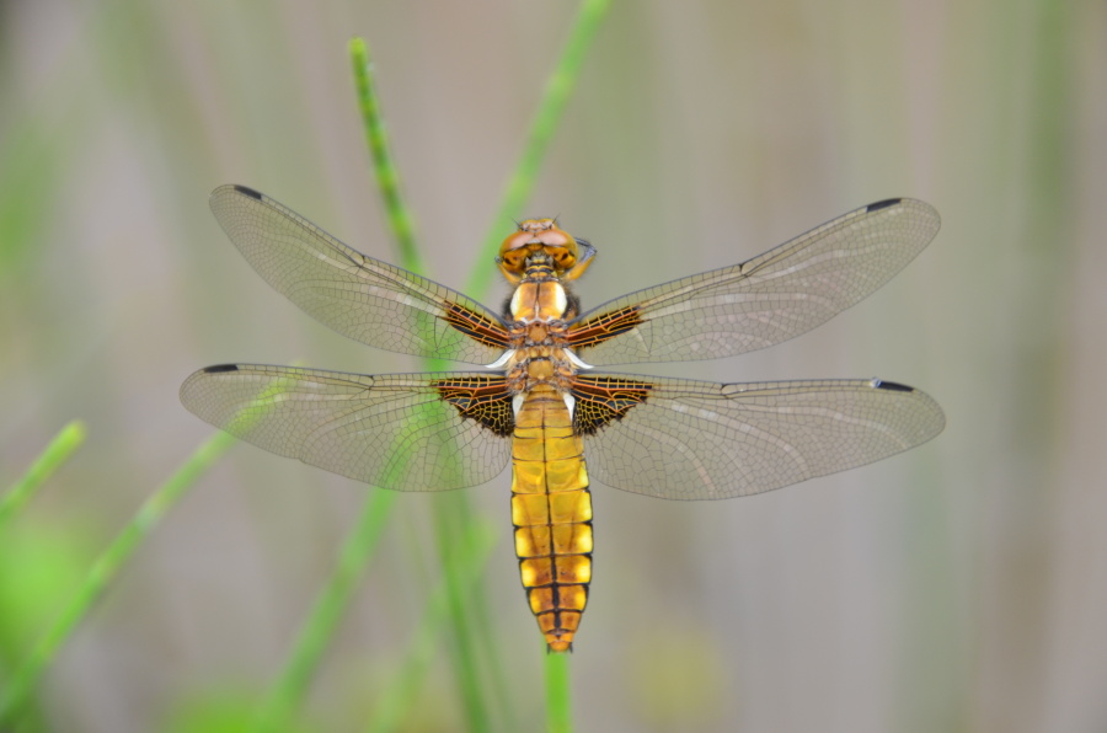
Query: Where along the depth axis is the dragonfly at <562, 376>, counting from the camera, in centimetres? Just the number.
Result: 13.1
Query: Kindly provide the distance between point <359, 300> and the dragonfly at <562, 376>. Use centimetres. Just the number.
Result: 2.2
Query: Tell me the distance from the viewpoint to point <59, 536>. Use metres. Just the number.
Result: 0.181
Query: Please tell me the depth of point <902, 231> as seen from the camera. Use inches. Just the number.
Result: 5.1
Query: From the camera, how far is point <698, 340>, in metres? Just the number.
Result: 0.137
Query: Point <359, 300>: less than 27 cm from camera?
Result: Yep
